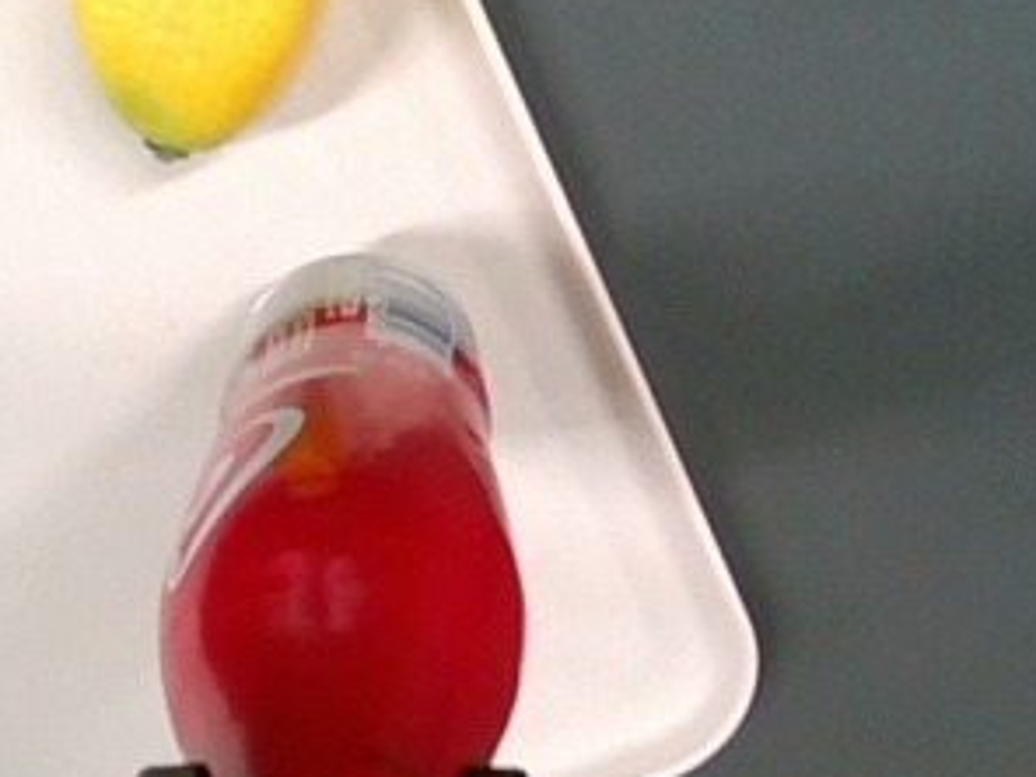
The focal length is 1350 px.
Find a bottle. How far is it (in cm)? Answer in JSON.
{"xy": [341, 607], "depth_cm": 16.6}
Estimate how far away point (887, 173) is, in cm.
29.0
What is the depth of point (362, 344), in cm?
23.1
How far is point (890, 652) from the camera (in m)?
0.326
